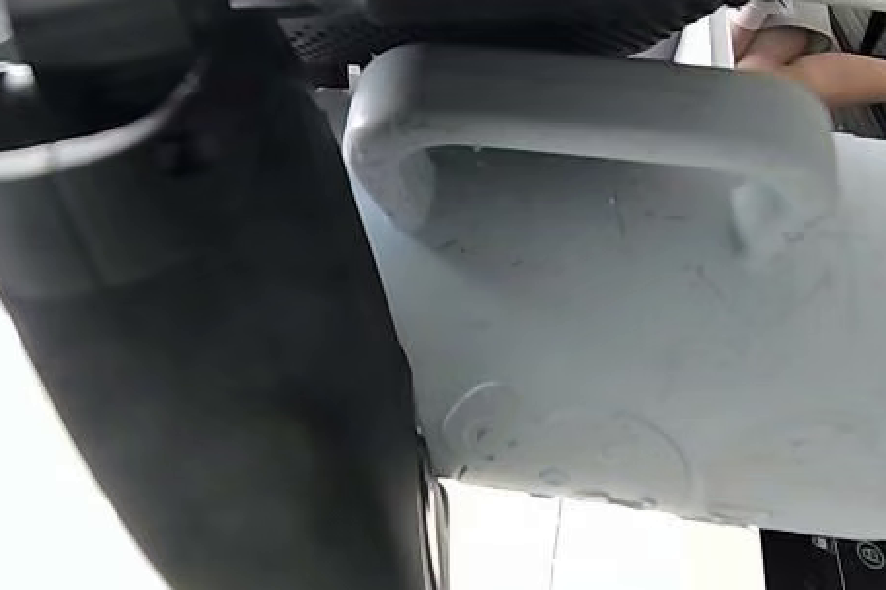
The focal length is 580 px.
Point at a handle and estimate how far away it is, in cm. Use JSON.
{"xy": [762, 129], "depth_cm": 6.1}
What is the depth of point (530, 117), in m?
0.063
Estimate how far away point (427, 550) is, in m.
0.077
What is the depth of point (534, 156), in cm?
8.4
